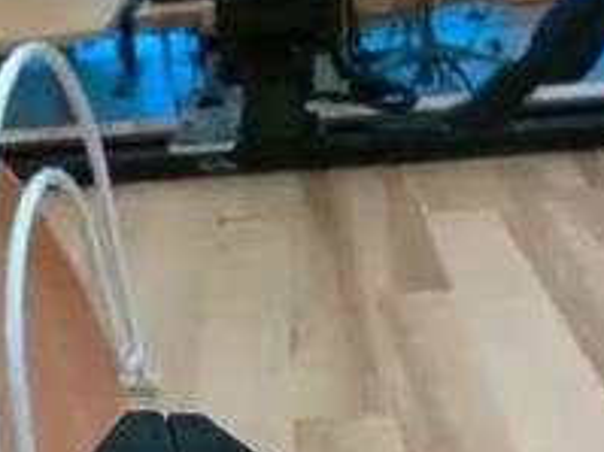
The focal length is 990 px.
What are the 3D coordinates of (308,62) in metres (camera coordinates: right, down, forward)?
(0.001, -0.128, 0.803)

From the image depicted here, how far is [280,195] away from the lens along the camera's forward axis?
32.29 inches

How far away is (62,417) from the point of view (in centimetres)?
38.0

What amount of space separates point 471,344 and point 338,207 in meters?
0.226

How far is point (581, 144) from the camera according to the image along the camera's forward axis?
0.893 m

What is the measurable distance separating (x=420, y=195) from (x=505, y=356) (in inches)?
10.02

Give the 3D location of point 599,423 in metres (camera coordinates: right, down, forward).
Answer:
(0.138, 0.095, 0.506)

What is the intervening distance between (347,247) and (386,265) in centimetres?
4.1

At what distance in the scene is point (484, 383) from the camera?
541mm

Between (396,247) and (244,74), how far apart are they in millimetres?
206

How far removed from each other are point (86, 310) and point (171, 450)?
352 millimetres

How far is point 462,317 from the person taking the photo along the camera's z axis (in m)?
0.611

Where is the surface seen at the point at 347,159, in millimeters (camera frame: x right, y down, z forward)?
(34, -56, 880)

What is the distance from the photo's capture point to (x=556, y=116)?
3.015 ft

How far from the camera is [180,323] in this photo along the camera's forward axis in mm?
616

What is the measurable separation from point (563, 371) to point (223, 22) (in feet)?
1.204

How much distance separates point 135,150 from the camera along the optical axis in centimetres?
89.2

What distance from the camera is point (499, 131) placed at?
89.4 centimetres
